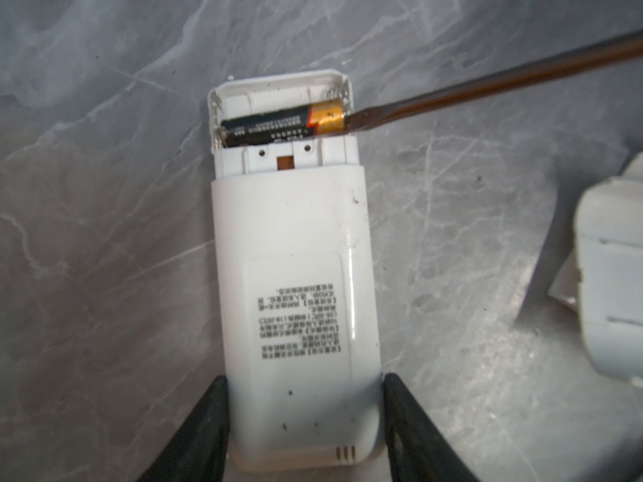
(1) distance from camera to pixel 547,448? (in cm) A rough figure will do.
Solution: approximately 10 cm
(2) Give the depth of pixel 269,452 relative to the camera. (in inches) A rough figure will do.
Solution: approximately 3 in
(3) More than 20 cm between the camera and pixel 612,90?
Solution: no
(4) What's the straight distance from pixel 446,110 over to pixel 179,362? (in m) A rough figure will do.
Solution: approximately 0.14 m
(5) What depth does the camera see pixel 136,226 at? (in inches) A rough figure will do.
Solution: approximately 4 in
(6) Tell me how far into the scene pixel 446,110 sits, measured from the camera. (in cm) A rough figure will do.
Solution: approximately 10 cm
